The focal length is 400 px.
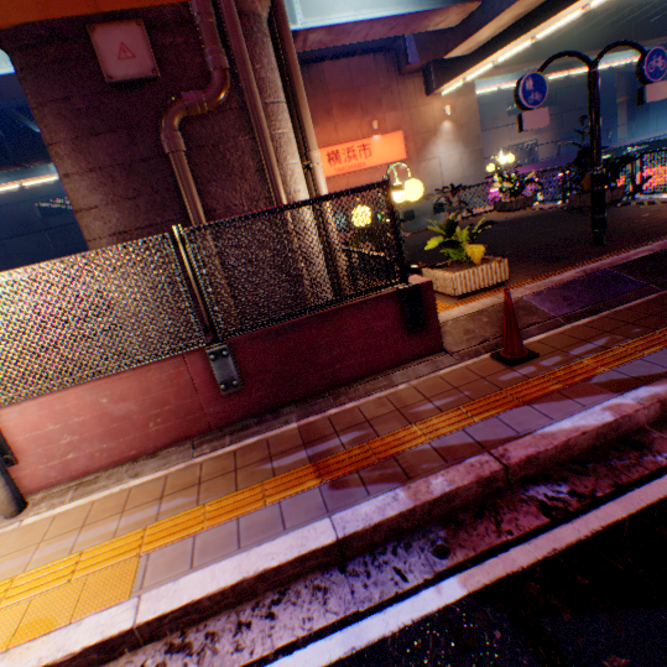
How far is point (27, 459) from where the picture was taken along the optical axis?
4183 mm

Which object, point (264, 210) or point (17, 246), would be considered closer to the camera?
point (264, 210)

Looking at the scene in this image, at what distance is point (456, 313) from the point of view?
575 cm

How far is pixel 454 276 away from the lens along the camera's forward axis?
6.34 metres

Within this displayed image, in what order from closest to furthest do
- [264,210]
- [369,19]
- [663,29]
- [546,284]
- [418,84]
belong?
[264,210], [546,284], [369,19], [418,84], [663,29]

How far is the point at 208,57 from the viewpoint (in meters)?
4.65

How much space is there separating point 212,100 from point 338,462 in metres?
4.43

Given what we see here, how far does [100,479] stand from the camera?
4.24 meters

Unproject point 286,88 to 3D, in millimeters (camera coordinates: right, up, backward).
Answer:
(-729, 3838, -6084)

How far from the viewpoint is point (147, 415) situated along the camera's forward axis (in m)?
4.38

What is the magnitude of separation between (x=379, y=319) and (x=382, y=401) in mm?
996

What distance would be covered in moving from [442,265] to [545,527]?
5.25 meters

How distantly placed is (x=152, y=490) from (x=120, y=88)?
4.65m

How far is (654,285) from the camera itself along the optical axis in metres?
5.50

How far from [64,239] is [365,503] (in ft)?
159

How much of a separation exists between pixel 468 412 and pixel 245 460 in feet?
7.32

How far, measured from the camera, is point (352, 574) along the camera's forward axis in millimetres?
2754

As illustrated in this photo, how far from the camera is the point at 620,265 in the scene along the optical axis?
6084 millimetres

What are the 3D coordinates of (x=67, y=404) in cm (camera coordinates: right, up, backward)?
(-272, -72, -414)

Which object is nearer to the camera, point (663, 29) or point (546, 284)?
point (546, 284)

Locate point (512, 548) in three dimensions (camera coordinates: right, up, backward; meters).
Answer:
(1.20, -1.43, -2.66)

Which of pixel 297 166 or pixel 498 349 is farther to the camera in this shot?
pixel 297 166

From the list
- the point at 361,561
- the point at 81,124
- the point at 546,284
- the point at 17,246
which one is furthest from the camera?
the point at 17,246
